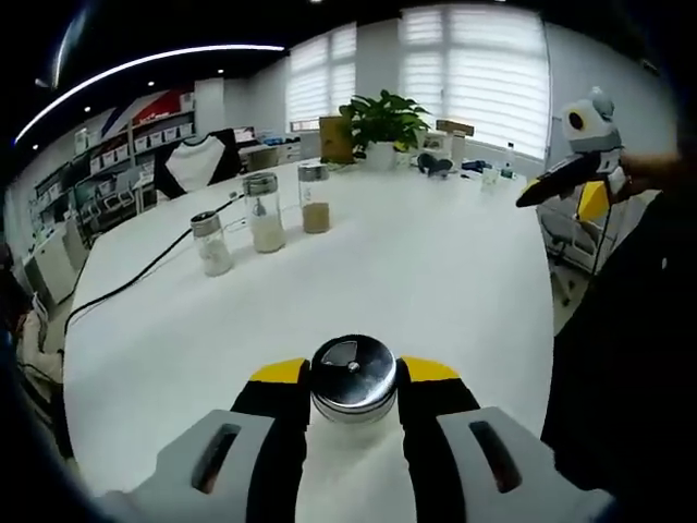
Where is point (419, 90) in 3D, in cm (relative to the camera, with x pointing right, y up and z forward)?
(70.6, 186.7, 197.6)

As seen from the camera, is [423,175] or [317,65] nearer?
[423,175]

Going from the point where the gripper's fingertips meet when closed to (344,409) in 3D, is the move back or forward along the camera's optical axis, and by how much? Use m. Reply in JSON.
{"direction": "back", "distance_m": 0.036}

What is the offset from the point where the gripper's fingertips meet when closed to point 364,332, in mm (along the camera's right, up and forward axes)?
(11, -24, 101)

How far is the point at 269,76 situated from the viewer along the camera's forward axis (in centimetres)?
330.1

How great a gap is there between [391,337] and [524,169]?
2260 millimetres

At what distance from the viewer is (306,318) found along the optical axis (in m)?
0.24

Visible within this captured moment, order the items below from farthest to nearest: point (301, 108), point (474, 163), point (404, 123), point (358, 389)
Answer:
point (301, 108), point (474, 163), point (404, 123), point (358, 389)

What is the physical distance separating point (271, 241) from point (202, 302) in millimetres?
148

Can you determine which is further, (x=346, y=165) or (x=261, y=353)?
(x=346, y=165)

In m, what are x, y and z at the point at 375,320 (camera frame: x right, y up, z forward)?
(0.020, -0.066, 0.240)

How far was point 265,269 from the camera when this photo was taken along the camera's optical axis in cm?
31.5

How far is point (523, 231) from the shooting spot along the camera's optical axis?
0.45m

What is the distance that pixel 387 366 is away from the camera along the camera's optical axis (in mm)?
106

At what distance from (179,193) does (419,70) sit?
257.9 centimetres

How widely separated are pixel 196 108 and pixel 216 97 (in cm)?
50.1

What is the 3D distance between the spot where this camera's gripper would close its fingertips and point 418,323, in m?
0.13

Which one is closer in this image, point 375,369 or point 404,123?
point 375,369

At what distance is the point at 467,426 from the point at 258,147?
3360 mm

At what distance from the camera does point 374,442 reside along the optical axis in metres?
0.13

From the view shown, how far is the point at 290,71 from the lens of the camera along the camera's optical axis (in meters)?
2.96

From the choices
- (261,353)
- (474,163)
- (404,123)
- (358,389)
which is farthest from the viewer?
(474,163)

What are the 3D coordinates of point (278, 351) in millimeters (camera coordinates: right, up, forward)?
(-76, -90, 201)

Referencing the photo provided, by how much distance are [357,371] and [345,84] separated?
343.8 cm

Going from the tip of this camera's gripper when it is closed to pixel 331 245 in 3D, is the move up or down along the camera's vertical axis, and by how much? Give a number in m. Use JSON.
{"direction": "up", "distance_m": 0.072}

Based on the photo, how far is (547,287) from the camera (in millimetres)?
275

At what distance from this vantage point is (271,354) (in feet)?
0.65
